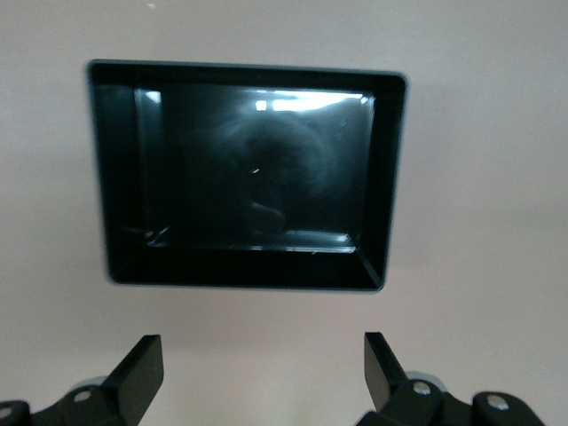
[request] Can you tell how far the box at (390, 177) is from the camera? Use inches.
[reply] Approximately 15.1 inches
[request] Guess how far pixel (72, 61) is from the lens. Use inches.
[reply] Approximately 16.7 inches
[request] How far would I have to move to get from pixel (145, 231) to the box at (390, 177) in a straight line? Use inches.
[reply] Approximately 13.1 inches
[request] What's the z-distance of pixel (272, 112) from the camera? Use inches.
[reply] Approximately 17.3 inches
